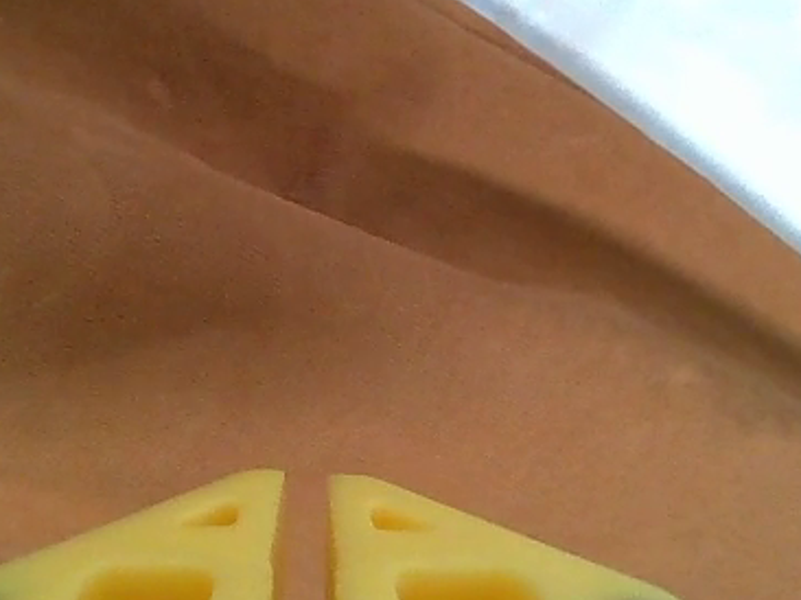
Find the left/right offset of the brown cloth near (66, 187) relative to the tips of the gripper. Roughly is fine.
Answer:
Left by 5 cm.
Give the along-axis distance from the fingertip plane to the brown cloth. Roughly is fine.
Answer:
8 cm.
